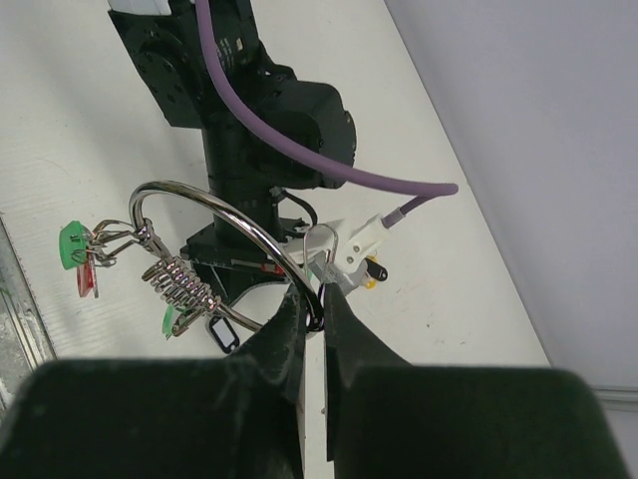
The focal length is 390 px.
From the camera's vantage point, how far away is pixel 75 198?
1.262 ft

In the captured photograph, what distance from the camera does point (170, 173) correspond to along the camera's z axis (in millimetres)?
445

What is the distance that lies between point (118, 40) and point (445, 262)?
564mm

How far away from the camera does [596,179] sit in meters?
0.616

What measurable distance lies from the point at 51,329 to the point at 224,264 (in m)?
0.173

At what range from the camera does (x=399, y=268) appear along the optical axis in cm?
59.6

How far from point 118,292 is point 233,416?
40.3 cm

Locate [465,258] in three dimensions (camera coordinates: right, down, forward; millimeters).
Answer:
(257, 29, 688)

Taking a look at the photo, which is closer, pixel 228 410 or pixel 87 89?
pixel 228 410

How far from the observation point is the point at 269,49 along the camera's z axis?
57.4 centimetres

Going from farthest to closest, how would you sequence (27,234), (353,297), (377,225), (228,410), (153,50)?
(353,297) > (27,234) > (377,225) > (153,50) > (228,410)

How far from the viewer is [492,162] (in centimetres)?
73.4

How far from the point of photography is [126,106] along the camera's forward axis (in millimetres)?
436

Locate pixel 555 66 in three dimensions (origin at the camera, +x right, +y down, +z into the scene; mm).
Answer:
(373, -279, 609)

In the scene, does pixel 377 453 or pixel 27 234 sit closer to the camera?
pixel 377 453

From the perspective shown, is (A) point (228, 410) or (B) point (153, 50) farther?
(B) point (153, 50)

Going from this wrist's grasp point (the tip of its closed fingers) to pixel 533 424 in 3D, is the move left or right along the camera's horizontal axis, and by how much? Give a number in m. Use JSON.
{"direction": "right", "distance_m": 0.019}

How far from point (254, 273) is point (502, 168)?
578 millimetres

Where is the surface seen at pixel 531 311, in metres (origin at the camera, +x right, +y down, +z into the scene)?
(0.413, 0.136, 0.752)

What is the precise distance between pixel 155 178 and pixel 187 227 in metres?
0.065

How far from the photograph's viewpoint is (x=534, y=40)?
61.8 centimetres

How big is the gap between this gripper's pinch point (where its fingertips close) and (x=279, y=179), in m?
0.151

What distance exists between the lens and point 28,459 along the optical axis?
30 mm

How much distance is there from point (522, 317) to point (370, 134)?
0.452 metres

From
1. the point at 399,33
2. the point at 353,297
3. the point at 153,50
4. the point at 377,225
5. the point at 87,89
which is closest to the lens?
the point at 153,50

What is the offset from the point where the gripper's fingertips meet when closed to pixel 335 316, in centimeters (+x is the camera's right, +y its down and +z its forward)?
(0.5, 0.2, -4.6)

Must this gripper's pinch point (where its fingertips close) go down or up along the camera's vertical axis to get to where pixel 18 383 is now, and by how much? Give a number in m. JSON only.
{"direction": "down", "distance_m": 0.103}
